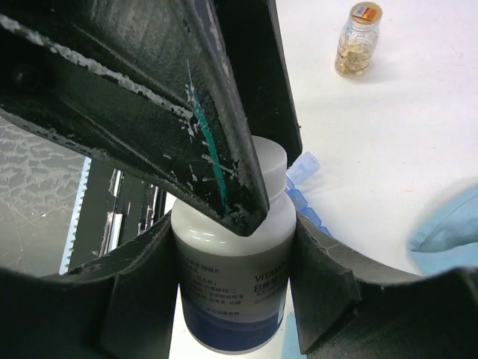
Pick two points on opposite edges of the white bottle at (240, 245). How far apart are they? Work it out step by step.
True size ≈ 4.2 cm
Opposite edges: (179, 254), (292, 238)
Size in the image = √((292 - 179)² + (254 - 238)²) = 114 px
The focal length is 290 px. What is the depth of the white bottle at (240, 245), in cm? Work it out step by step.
Distance = focal length × true size / size in the image = 290 × 4.2 / 114 = 10.7 cm
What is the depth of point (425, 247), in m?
0.33
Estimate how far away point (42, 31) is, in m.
0.07
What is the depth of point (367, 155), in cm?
39.4
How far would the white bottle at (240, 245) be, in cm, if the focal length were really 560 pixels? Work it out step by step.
Distance = focal length × true size / size in the image = 560 × 4.2 / 114 = 20.6 cm
